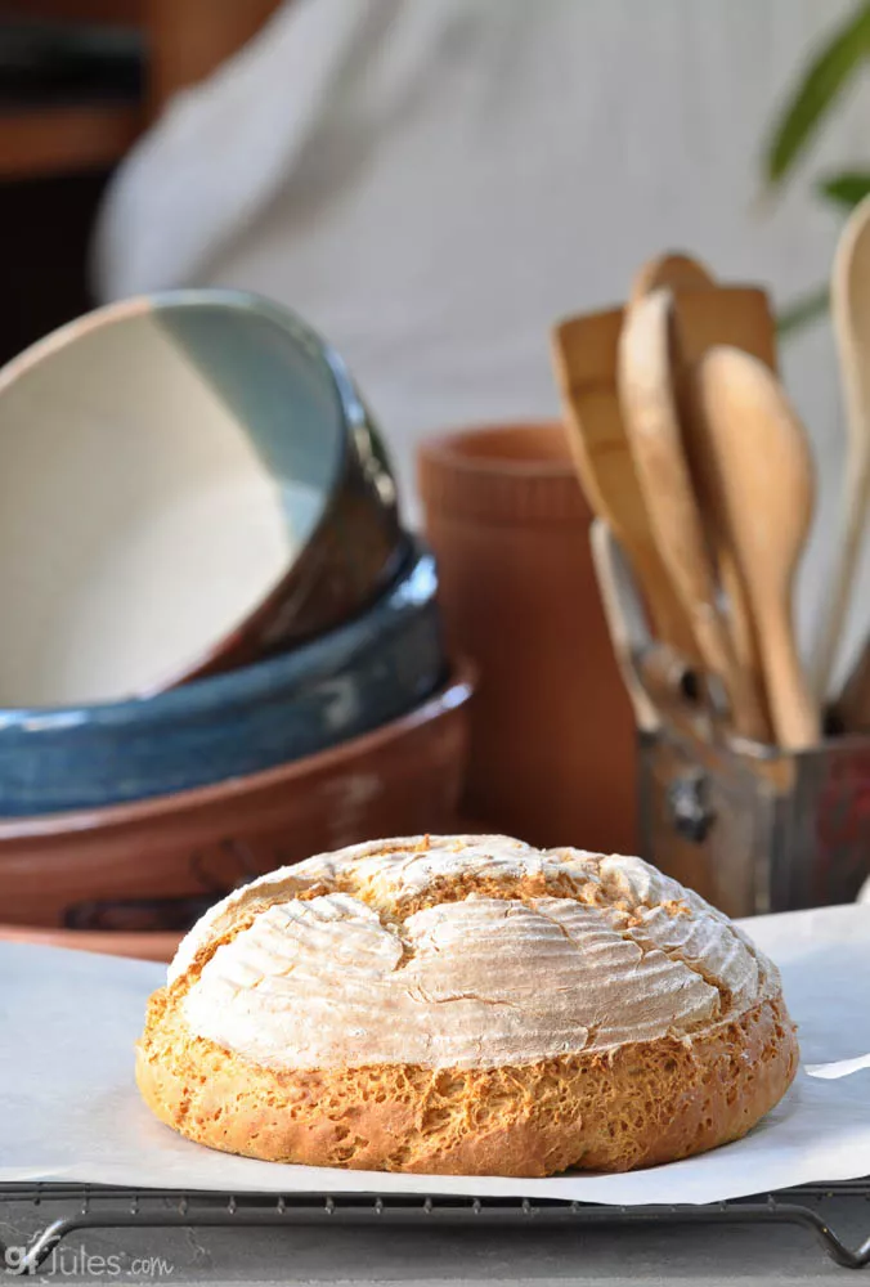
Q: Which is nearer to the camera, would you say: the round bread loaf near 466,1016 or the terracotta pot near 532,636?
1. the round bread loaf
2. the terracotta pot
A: 1.
